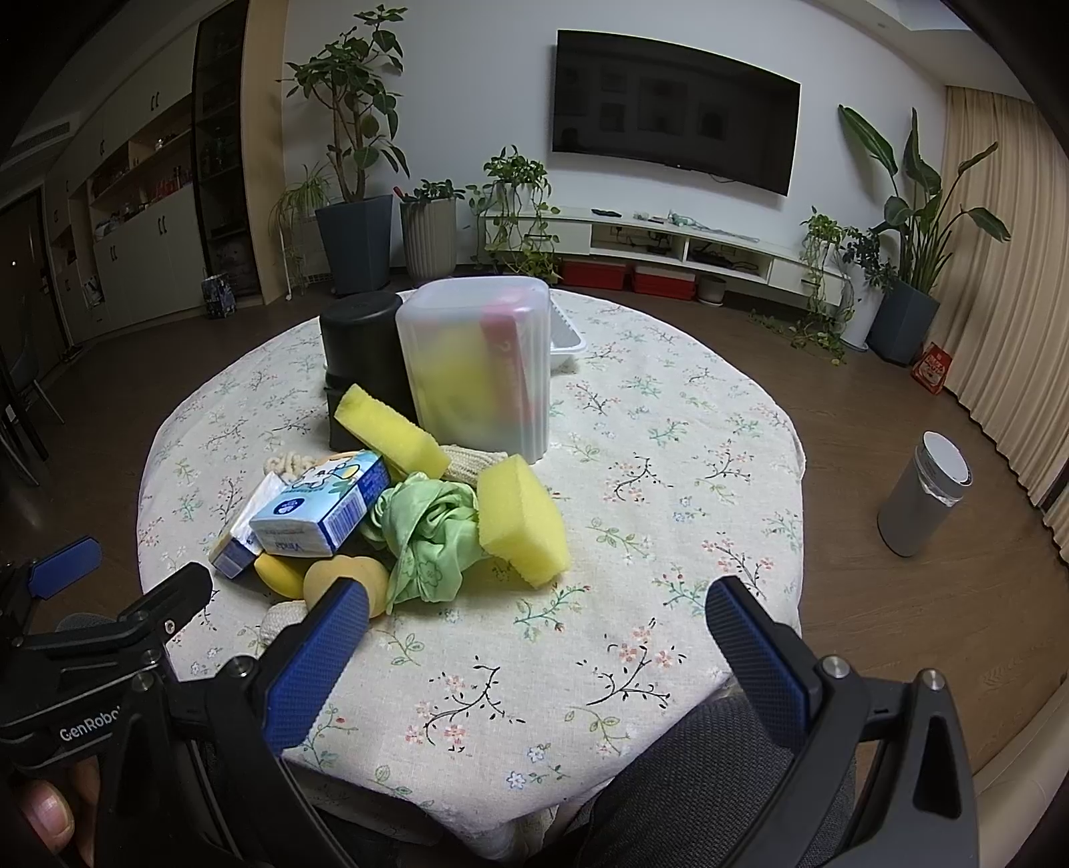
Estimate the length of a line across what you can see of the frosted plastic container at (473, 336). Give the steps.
True span ~ 10.0 cm
Edge pixels: (407, 369), (550, 369)
Span in pixels = 550 - 407 = 143 px
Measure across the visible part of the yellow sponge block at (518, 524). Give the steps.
True span ~ 7.1 cm
Edge pixels: (483, 470), (552, 578)
Span in pixels = sqrt((552 - 483)**2 + (578 - 470)**2) = 128 px
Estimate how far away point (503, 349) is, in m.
0.256
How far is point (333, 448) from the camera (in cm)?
32.4
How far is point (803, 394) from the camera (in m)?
1.381
